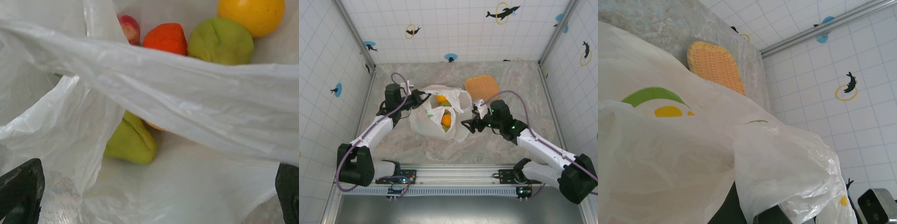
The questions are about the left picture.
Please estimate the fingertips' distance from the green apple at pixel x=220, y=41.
20 centimetres

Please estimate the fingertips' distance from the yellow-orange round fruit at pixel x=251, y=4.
24 centimetres

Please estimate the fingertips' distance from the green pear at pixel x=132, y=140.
17 centimetres

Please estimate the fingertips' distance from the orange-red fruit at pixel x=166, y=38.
21 centimetres

